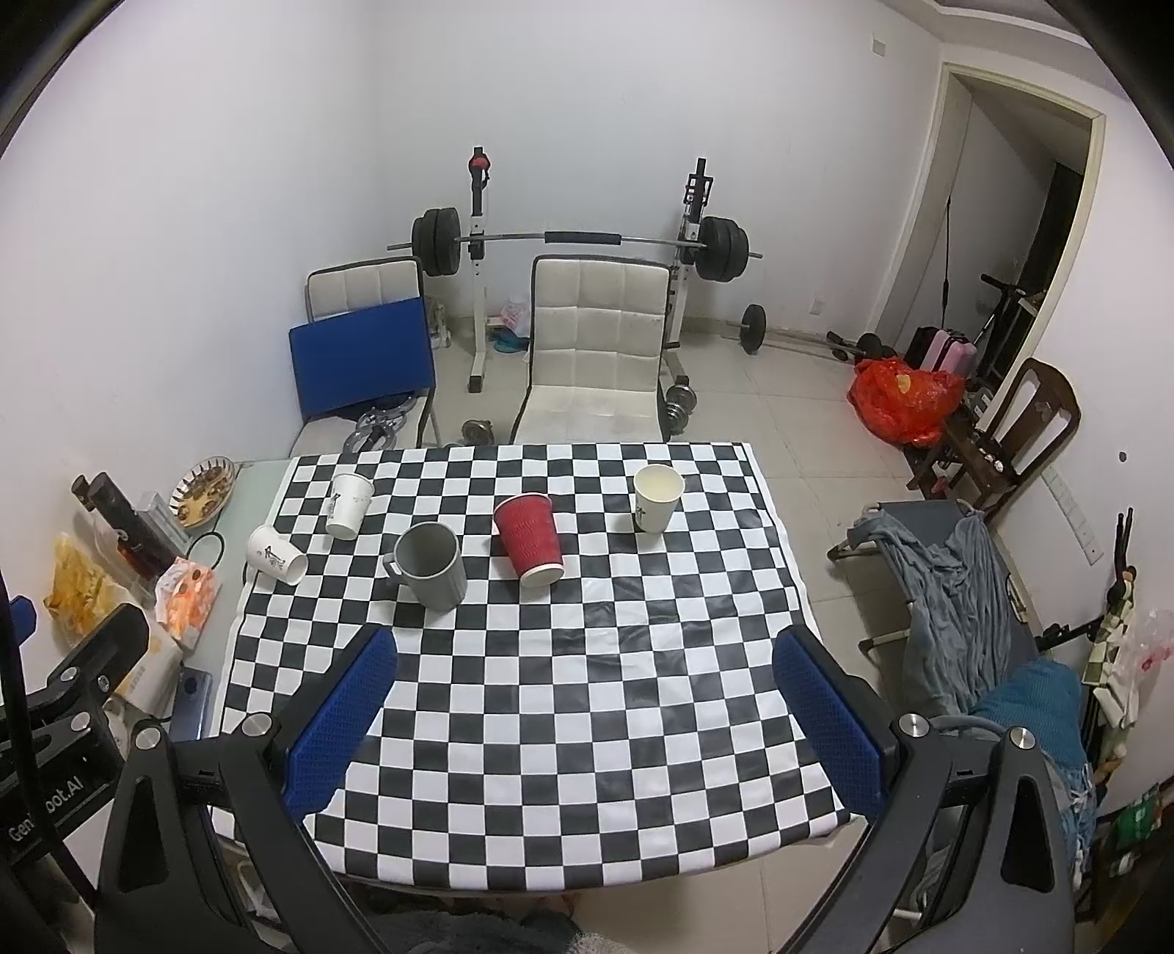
If the grey mug and the white paper cup at 658,485 exchange spots in this image, where does the white paper cup at 658,485 sit relative to the grey mug, left or right?
A. right B. left
Answer: B
Looking from the camera, where would a wedge on the white paper cup at 658,485 stop it from drifting sideways into the grey mug, right or left?
A. right B. left
Answer: B
